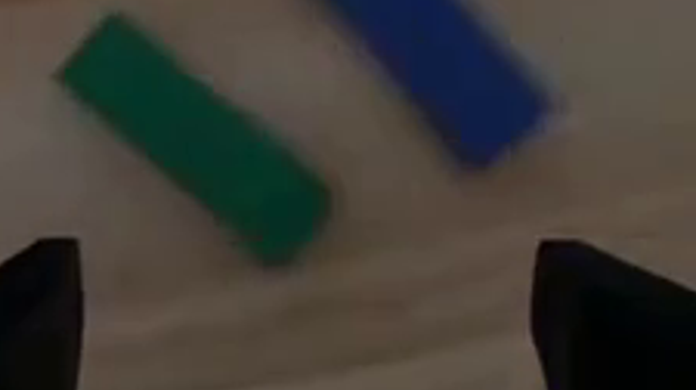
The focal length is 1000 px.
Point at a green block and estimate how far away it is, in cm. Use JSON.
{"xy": [199, 137], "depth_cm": 25.4}
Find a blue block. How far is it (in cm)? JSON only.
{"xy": [428, 26], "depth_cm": 25.2}
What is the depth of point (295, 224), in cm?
24.7
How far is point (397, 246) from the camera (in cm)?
25.4
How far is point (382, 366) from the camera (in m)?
0.25
